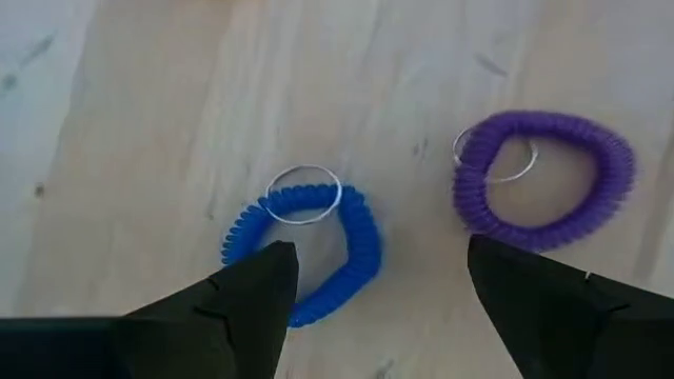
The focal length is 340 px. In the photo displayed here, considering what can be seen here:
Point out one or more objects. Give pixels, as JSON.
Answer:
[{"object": "purple coil ring", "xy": [542, 180]}, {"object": "blue coil ring", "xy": [305, 253]}]

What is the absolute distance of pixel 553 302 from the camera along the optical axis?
0.066 m

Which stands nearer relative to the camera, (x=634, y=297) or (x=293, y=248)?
(x=634, y=297)

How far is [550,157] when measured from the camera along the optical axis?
0.117 metres

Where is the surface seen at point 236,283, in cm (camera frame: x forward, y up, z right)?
(7.2, -1.9, -2.2)

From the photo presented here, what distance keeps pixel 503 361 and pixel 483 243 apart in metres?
0.054

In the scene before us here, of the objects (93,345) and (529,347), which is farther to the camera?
(529,347)

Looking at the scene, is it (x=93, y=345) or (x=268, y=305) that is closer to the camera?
(x=93, y=345)

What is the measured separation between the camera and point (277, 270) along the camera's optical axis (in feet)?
0.283

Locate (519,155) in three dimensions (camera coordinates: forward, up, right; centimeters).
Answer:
(11.8, 1.3, 6.2)

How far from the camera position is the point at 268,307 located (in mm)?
80

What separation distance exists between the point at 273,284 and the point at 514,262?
0.189 feet

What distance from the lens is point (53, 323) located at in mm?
35

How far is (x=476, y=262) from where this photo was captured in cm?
10.0

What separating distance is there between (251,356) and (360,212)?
0.196 feet

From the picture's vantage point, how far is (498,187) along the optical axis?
118 mm

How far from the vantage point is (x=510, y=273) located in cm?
8.1
